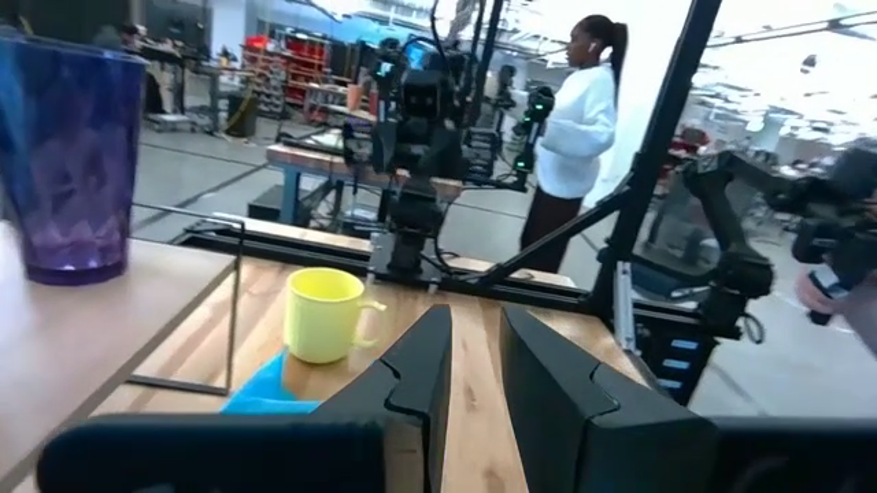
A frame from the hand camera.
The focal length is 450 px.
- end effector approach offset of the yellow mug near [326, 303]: 33.7 centimetres.
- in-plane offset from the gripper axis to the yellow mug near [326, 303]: 13.6 centimetres to the left, 16.4 centimetres down.
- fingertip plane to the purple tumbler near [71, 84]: 18.3 centimetres.
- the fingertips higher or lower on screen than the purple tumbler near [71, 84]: Lower.
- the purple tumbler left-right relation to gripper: Left.
